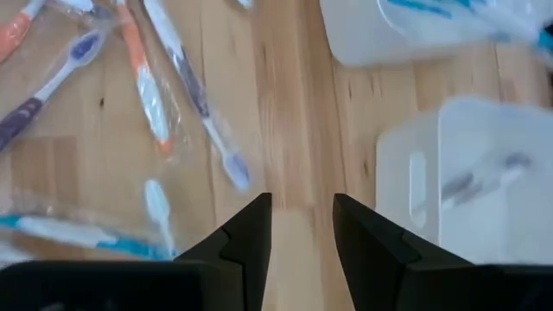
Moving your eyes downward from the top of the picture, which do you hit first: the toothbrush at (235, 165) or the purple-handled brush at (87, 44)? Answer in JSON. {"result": "the purple-handled brush"}
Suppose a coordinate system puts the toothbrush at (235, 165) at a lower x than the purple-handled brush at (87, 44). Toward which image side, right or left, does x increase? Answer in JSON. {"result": "left"}
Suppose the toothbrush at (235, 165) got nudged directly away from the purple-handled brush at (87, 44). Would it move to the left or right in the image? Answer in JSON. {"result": "right"}
